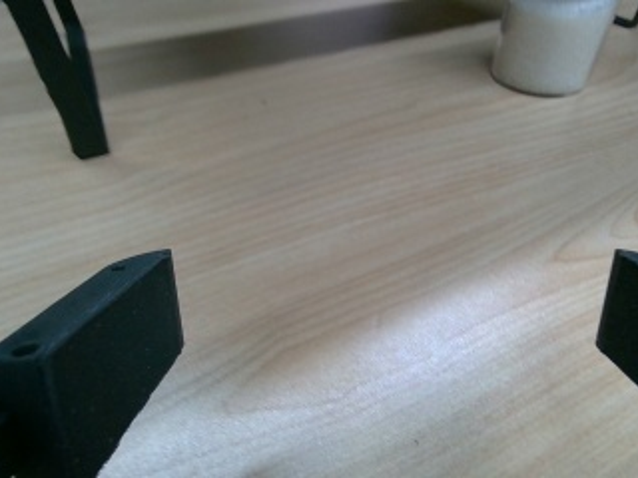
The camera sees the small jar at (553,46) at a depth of 13 inches.
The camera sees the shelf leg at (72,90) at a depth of 11 inches.
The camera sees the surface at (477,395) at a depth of 7 inches.
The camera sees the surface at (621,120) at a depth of 13 inches.
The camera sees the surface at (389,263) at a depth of 9 inches.
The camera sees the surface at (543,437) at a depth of 6 inches.
